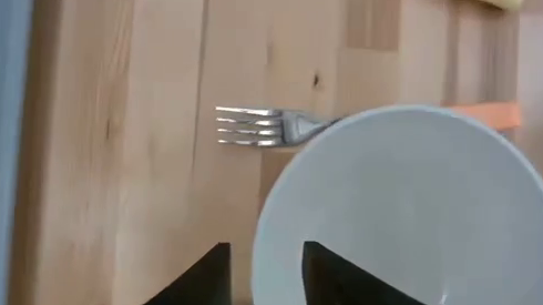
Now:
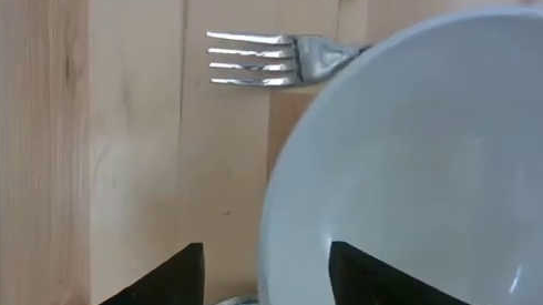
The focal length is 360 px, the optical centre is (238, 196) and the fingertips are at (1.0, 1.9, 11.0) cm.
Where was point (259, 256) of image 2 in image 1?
[252, 275]
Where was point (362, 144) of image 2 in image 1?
[330, 192]
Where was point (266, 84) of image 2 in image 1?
[259, 145]
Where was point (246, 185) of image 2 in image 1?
[240, 222]
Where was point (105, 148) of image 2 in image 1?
[132, 189]
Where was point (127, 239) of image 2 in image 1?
[145, 260]
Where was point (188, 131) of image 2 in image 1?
[198, 178]
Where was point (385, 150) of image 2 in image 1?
[348, 197]
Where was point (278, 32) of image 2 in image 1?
[268, 107]
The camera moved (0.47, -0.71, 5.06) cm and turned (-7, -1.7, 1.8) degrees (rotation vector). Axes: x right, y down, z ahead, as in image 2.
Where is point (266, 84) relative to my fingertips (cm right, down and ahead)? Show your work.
Match in image 1: (259, 145)
Lens distortion: small
Without the rotation = (259, 145) rotated by (7, 1.7, -1.8) degrees = (268, 98)
Shift in y = 98 - 84 = 14 px
Pixels from centre = 98 - 196 = -98 px
Depth = (focal length · move down - pixels from centre · move ahead) / shift = (360 · (-0.71) - (-98) · 5.06) / 14 = (-255.6 - (-495.88)) / 14 = 240.28 / 14 = 17.2 cm
Right of the camera = (x - centre x) · depth / focal length = (266 - 238) · 17.2 / 360 = 1.3 cm
Down from the camera = (y - centre y) · depth / focal length = (84 - 196) · 17.2 / 360 = -5.4 cm
From the fingertips = (right, down, depth) - fingertips = (1.3, -5.4, 17.2) - (1.0, 1.9, 11.0) = (0.3, -7.3, 6.2) cm
Between the fingers? no
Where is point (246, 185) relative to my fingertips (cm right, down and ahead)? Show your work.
Match in image 1: (240, 222)
Lens distortion: small
Without the rotation = (240, 222) rotated by (7, 1.7, -1.8) degrees = (251, 178)
Shift in y = 178 - 185 = -7 px, too small to triangulate
Depth by eye ≈ 17.9 cm
Right of the camera = (x - centre x) · depth / focal length = (246 - 238) · 17.9 / 360 = 0.4 cm
Down from the camera = (y - centre y) · depth / focal length = (185 - 196) · 17.9 / 360 = -0.5 cm
From the fingertips = (right, down, depth) - fingertips = (0.4, -0.5, 17.9) - (1.0, 1.9, 11.0) = (-0.6, -2.4, 6.9) cm
Between the fingers? no
